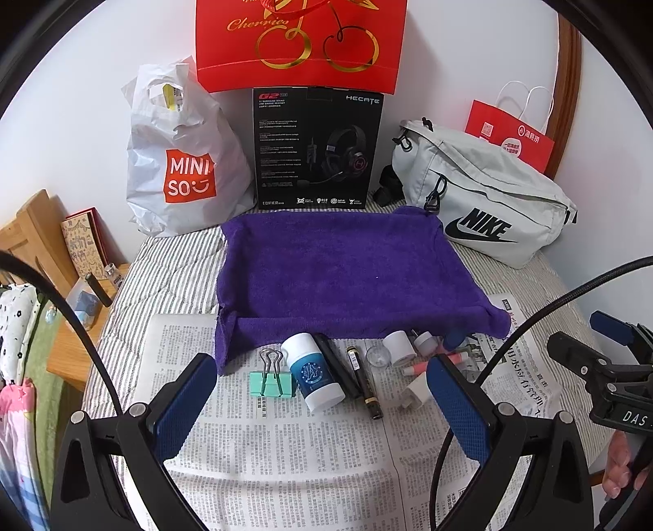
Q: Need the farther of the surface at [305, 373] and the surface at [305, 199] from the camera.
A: The surface at [305, 199]
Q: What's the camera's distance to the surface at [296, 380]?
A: 224 mm
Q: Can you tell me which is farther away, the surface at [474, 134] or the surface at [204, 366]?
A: The surface at [474, 134]
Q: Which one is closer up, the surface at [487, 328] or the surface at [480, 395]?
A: The surface at [480, 395]
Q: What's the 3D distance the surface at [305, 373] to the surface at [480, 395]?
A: 170 mm
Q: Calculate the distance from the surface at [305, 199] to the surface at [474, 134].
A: 409 mm
